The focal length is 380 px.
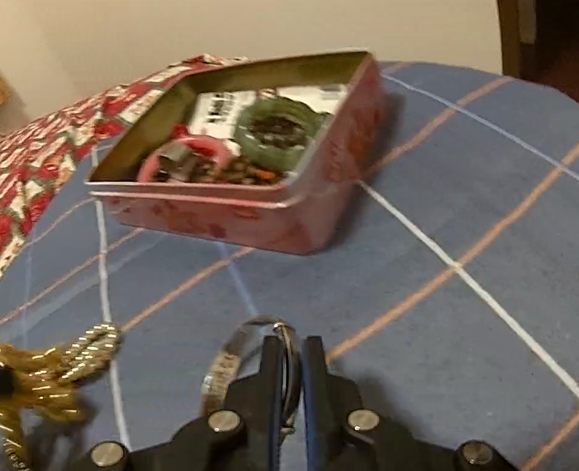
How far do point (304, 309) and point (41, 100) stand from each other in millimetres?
2499

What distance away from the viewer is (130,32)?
1.56 m

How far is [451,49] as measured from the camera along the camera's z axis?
113.4 centimetres

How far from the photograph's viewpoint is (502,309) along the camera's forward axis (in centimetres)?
13.8

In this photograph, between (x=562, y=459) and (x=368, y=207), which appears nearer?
(x=562, y=459)

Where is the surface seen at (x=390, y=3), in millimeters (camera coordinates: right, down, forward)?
(351, -807, 1091)

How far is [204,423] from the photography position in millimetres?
76

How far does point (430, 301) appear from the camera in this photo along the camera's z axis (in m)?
0.16

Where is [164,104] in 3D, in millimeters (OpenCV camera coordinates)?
(-117, -124, 325)

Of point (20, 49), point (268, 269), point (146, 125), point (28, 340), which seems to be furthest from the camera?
point (20, 49)

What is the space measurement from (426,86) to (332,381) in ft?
0.81

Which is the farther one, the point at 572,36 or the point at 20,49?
the point at 20,49

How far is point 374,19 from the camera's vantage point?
45.79 inches

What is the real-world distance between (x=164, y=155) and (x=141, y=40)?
1728 mm

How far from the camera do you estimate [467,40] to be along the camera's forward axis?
3.535ft

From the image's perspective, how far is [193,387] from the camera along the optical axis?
16.8cm

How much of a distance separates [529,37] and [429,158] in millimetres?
1821
